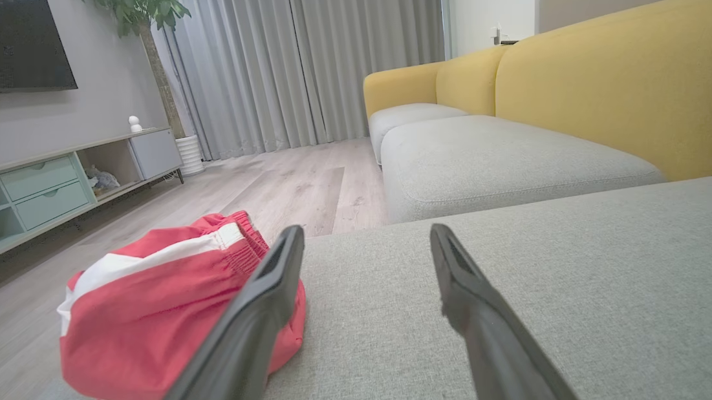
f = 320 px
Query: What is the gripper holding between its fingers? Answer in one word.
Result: Nothing
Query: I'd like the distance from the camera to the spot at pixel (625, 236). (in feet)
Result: Around 1.0 ft
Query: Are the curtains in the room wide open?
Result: No, they're closed.
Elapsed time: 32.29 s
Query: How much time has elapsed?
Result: 32.29 s
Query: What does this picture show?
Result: A living room seen from low on a grey cushioned seat, with a folded red and white garment beside the gripper, a yellow and grey sofa, a low cabinet, a potted plant and grey curtains.
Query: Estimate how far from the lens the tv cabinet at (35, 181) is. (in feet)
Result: Around 5.1 ft
